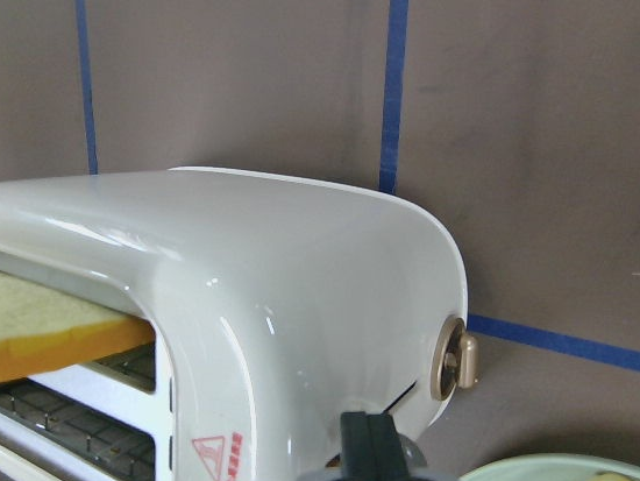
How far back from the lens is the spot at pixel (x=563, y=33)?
23.8 cm
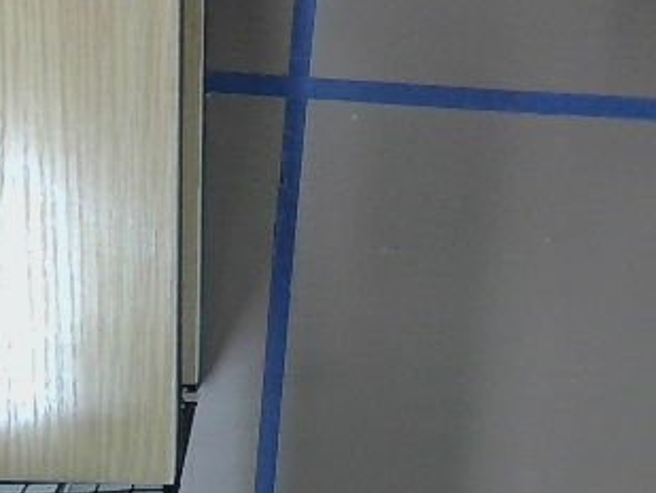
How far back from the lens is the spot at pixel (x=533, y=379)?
48.8 cm
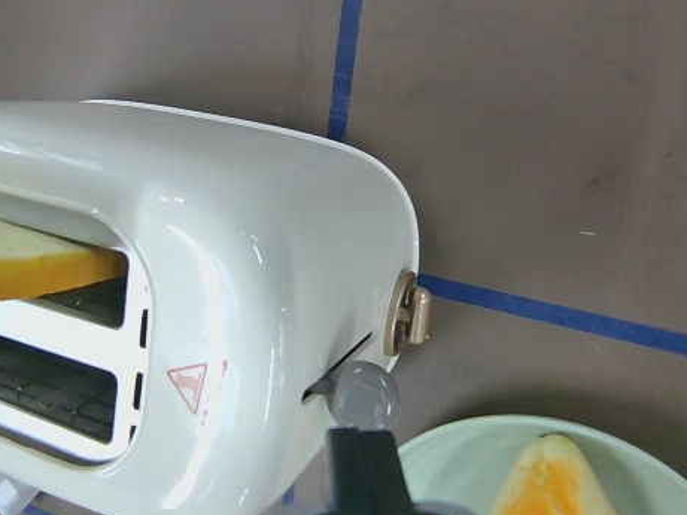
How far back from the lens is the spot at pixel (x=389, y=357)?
31.9 cm
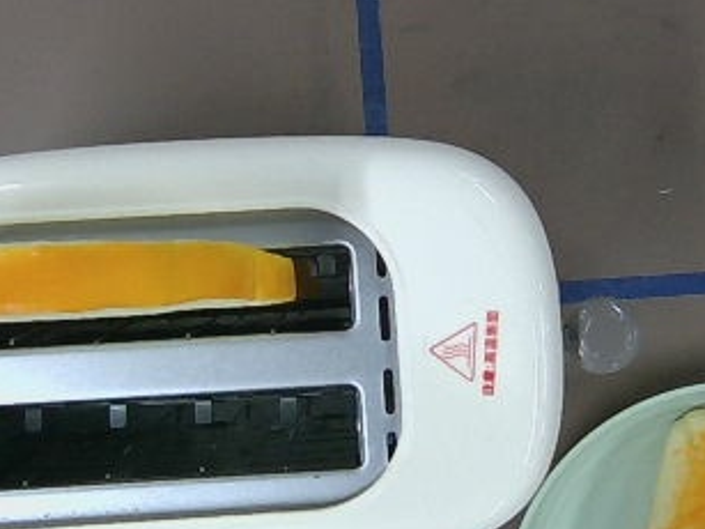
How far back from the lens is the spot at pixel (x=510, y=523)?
48.8 cm
